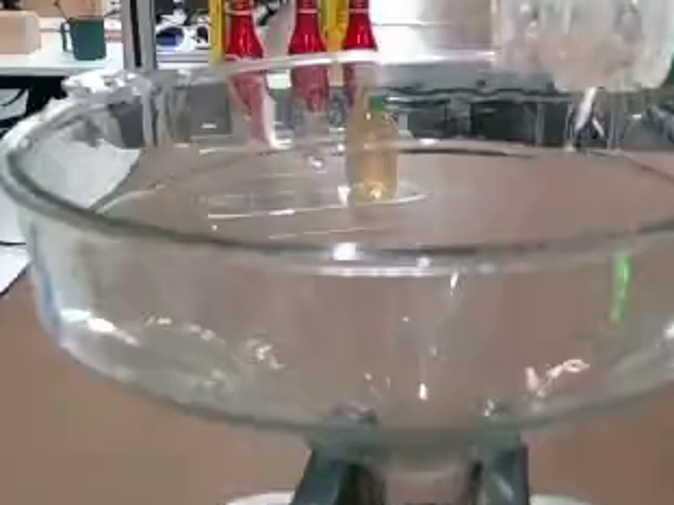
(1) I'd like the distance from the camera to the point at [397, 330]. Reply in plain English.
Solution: Estimated at 0.104 metres.
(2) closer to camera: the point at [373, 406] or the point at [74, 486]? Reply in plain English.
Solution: The closer one is the point at [373, 406].
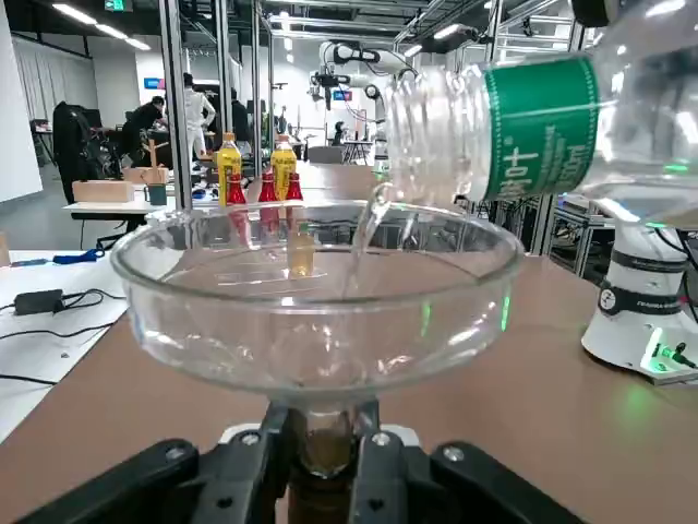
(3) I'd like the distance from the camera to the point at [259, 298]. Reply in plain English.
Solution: Estimated at 0.105 metres.
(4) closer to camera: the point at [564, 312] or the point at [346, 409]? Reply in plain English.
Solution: The closer one is the point at [346, 409].
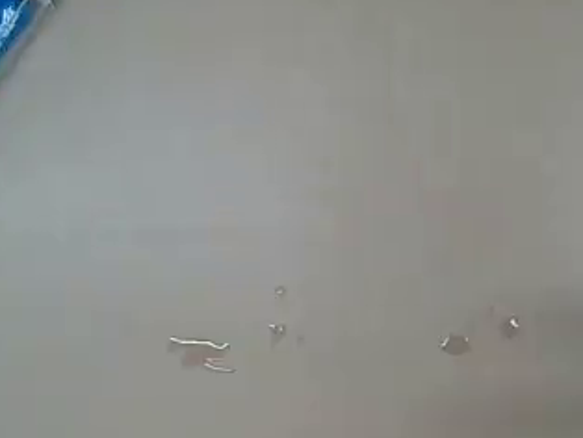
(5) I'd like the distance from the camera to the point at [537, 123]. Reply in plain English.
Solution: Estimated at 0.599 metres.
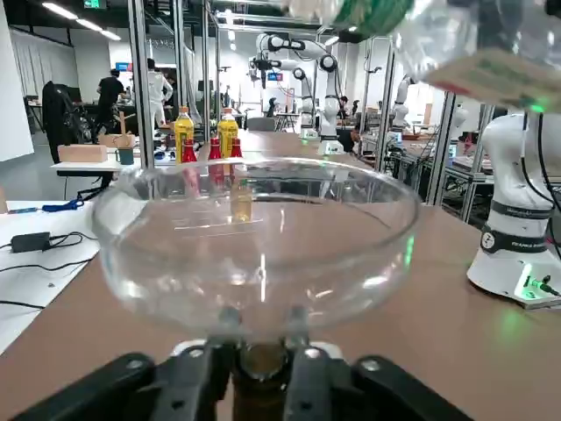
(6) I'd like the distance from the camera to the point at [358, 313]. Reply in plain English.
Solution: Estimated at 0.126 metres.
